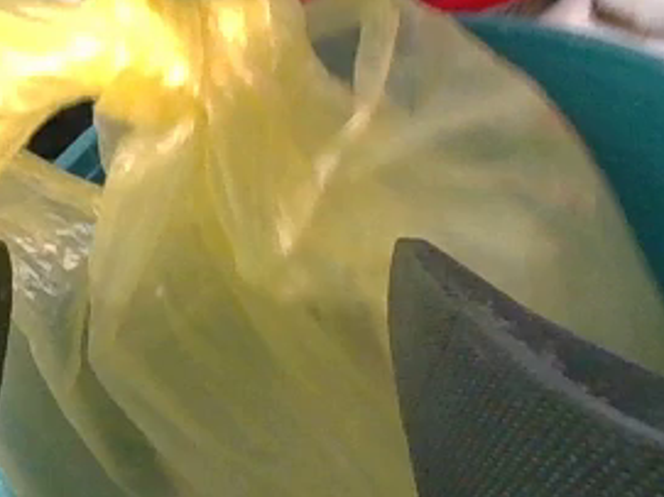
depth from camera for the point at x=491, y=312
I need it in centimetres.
It's about 11.2 cm away.
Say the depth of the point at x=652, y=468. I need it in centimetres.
It's about 6.8 cm away.
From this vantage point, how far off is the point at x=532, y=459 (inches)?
It's 3.6 in away.
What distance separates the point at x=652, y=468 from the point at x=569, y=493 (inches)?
The distance is about 0.6 in.
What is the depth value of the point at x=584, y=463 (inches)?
3.1 in, roughly.
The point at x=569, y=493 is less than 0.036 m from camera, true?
no
